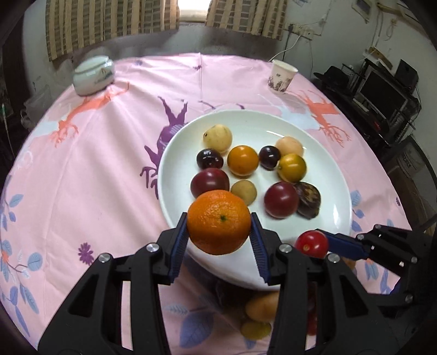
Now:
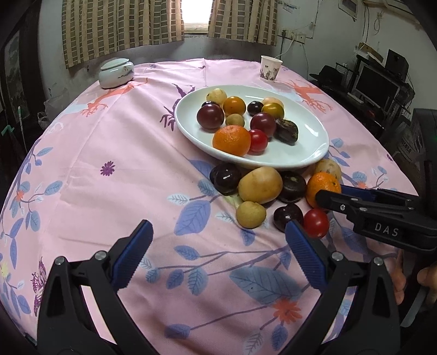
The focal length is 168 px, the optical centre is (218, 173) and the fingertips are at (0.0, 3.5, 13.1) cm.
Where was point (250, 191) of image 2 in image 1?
[259, 317]
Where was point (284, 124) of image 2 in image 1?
[307, 200]
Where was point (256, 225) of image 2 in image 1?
[260, 338]
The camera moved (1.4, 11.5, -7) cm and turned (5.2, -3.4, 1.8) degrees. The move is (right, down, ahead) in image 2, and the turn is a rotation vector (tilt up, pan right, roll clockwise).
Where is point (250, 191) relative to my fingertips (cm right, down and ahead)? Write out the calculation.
Match in image 1: (259, 317)
Lens distortion: too large to triangulate
Estimated depth ~ 15.7 cm
Right of the camera = (x - centre x) * depth / focal length = (250 - 218) * 15.7 / 168 = 3.0 cm
Down from the camera = (y - centre y) * depth / focal length = (191 - 173) * 15.7 / 168 = 1.7 cm
Offset = (right, down, depth) - fingertips = (3.0, 1.7, 15.7) - (0.0, 3.5, 13.1) = (3.0, -1.8, 2.6) cm
Between the fingers? no
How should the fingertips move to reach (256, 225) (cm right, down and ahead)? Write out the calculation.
Match in image 1: (260, 338)
Lens distortion: too large to triangulate
Estimated depth ~ 15.2 cm
Right of the camera ~ 3.7 cm
Down from the camera ~ 5.0 cm
Offset = (right, down, depth) - fingertips = (3.7, 5.0, 15.2) - (0.0, 3.5, 13.1) = (3.7, 1.5, 2.1) cm
Between the fingers? no
